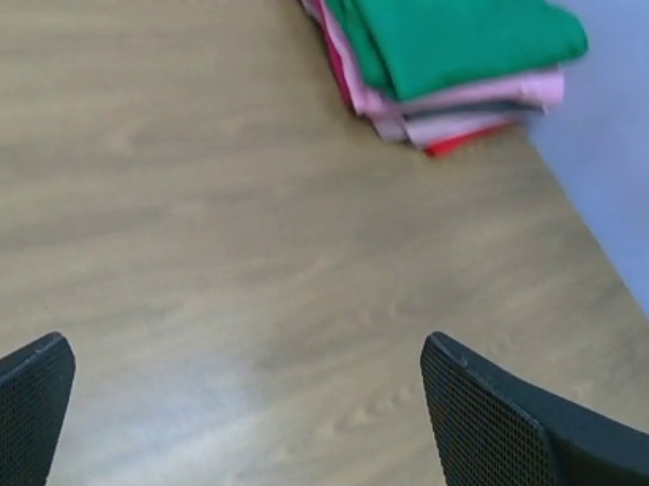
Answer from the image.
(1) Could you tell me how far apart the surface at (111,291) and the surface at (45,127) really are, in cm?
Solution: 14.7cm
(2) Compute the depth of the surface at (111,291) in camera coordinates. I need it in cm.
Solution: Close to 43.0cm.
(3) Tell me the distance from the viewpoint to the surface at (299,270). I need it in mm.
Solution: 529mm, roughly.
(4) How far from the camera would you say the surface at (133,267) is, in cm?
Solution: 44.9cm.
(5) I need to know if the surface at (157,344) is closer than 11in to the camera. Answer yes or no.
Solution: No.
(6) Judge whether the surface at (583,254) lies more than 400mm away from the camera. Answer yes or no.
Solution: Yes.
